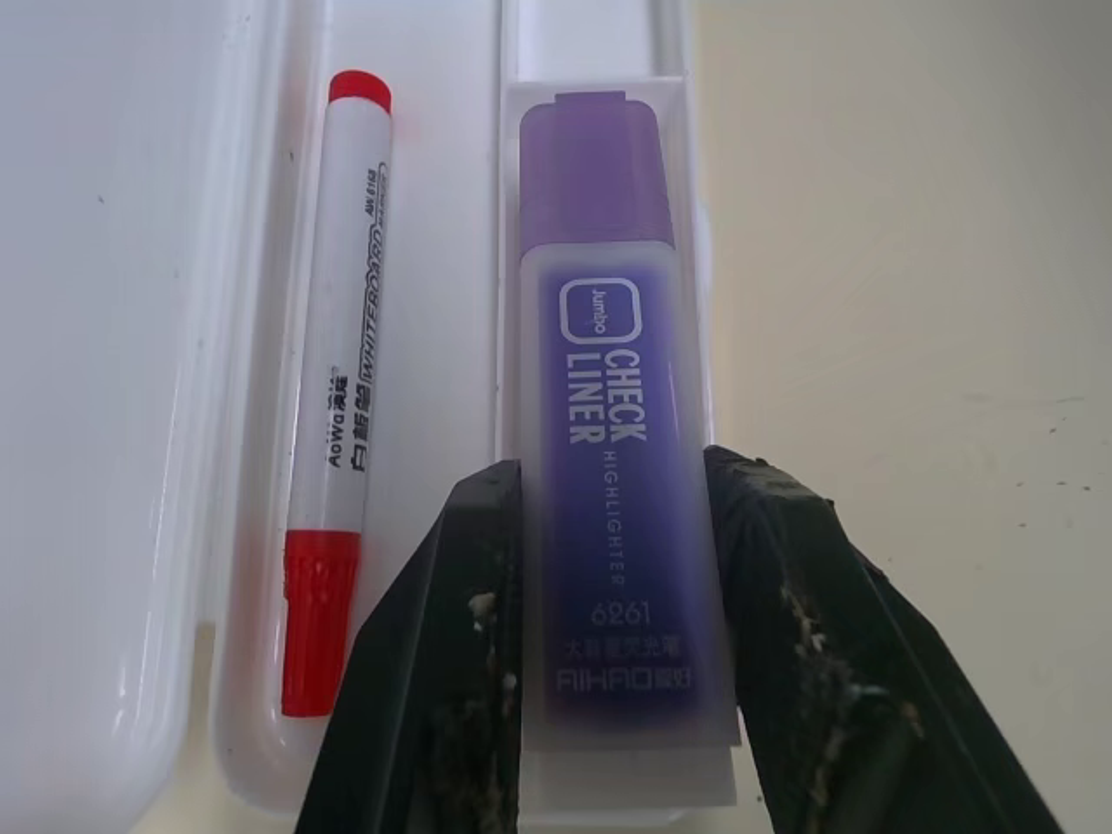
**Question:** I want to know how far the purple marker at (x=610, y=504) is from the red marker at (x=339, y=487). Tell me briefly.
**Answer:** That's roughly 7.2 cm.

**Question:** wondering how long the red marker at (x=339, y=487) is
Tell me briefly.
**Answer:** Maybe 13.3 cm.

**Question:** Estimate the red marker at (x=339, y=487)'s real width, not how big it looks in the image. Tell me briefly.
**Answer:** Approximately 1.4 cm.

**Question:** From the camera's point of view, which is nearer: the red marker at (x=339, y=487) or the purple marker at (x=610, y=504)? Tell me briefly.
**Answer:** The purple marker, I think.

